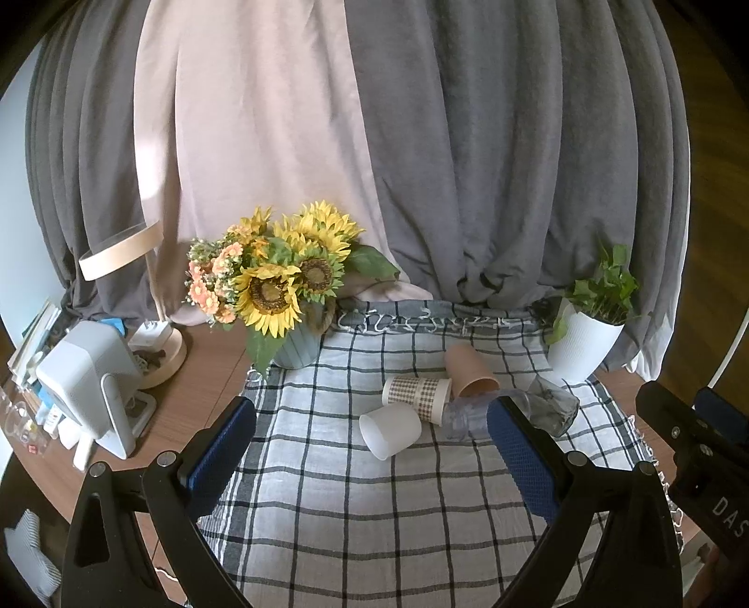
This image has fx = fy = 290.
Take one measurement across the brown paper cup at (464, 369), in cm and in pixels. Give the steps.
Actual span ≈ 6.4 cm
Edge pixels: (447, 373), (487, 364)
Apparent span = √((487 − 447)² + (373 − 364)²) = 41 px
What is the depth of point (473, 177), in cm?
43.0
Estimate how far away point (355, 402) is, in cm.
44.1
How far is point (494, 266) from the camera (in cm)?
53.4
